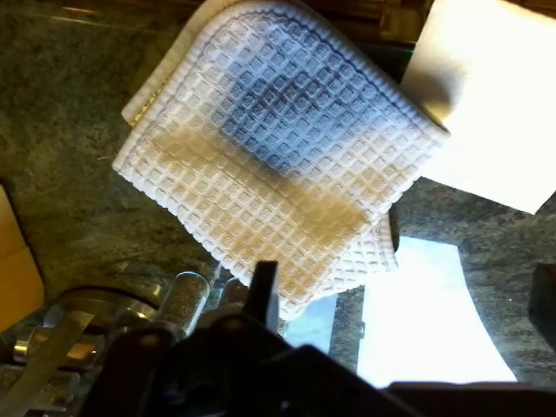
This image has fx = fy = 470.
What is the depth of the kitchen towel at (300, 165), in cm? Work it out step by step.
True span ≈ 24.7 cm
Endpoints: (170, 50), (391, 246)
Span in the image = √((391 - 170)² + (246 - 50)²) = 295 px
Distance = focal length × true span / span in the image = 470 × 24.7 / 295 = 39.4 cm
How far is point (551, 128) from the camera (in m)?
0.36
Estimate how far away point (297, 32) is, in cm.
34.0
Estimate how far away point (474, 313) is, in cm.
51.4
